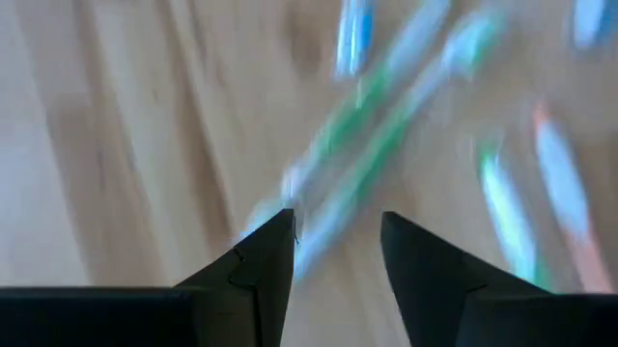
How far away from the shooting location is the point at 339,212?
166 millimetres

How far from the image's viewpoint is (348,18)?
16.7 cm

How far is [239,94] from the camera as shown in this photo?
6.72 inches

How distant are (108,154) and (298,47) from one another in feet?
0.399

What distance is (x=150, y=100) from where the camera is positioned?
0.568 feet

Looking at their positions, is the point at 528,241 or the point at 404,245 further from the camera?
the point at 528,241

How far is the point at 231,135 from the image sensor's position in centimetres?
17.1

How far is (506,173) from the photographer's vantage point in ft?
0.531

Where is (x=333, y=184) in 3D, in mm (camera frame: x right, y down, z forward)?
(12, 5, 167)

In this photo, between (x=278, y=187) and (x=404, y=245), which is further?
(x=278, y=187)

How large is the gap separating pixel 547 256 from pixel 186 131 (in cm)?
20.2

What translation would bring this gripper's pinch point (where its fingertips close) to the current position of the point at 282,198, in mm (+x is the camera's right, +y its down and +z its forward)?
(-25, -7, 59)

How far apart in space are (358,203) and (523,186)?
8.6cm

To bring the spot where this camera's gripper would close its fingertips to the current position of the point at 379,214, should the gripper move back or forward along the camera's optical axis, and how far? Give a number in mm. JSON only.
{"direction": "forward", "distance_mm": 57}

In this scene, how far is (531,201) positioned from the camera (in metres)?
0.161

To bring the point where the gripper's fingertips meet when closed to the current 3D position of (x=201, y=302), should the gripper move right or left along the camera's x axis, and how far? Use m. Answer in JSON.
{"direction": "left", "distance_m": 0.023}

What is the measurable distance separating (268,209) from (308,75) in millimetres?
76

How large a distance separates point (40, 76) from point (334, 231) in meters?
0.188

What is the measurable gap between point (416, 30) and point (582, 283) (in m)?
0.157

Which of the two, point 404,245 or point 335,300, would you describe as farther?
point 335,300

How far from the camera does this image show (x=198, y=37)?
0.172 metres

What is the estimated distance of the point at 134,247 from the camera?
0.567 ft

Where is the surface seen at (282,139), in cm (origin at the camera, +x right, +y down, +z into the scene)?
(-1.5, -2.0, 16.9)

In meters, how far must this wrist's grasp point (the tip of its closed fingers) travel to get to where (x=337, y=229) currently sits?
0.058

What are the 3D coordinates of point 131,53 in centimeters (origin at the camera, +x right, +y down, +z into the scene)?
(-10.1, -6.9, 17.4)
